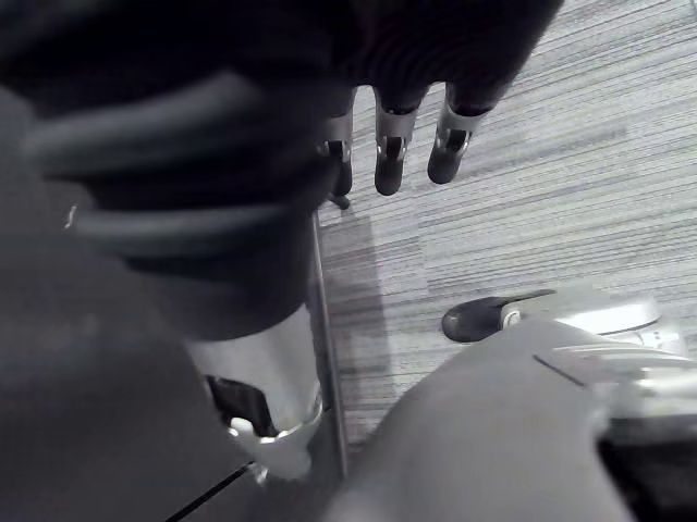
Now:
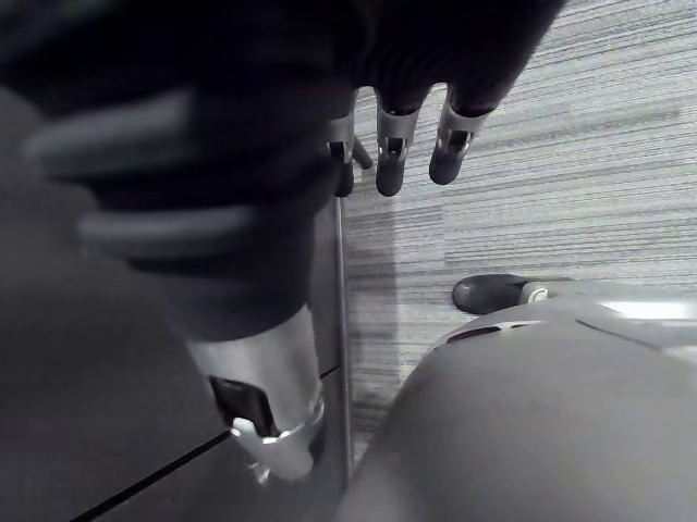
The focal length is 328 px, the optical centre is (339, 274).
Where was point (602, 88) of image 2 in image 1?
[552, 116]
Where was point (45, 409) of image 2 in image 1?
[31, 479]
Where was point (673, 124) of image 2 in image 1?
[622, 141]
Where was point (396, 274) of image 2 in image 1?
[384, 306]
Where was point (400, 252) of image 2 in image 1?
[385, 284]
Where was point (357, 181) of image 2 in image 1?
[337, 220]
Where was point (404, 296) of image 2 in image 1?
[393, 327]
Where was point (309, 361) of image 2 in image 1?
on the gripper
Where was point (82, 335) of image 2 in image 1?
[65, 403]
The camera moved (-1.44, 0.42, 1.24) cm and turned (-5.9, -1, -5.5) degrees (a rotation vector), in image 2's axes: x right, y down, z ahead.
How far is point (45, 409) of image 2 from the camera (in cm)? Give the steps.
In image 1: (31, 479)
Lens distortion: too large to triangulate
Depth ≈ 13.1 cm
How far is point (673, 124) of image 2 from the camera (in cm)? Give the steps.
In image 1: (622, 141)
Lens distortion: too large to triangulate
Depth ≈ 46.3 cm
